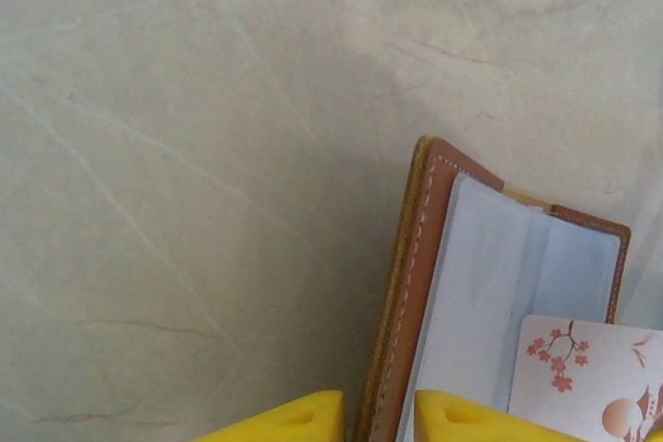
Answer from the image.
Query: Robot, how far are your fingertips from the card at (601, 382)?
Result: 9.3 centimetres
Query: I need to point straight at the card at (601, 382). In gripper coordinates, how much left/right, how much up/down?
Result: right: 7.0 centimetres and down: 3.8 centimetres
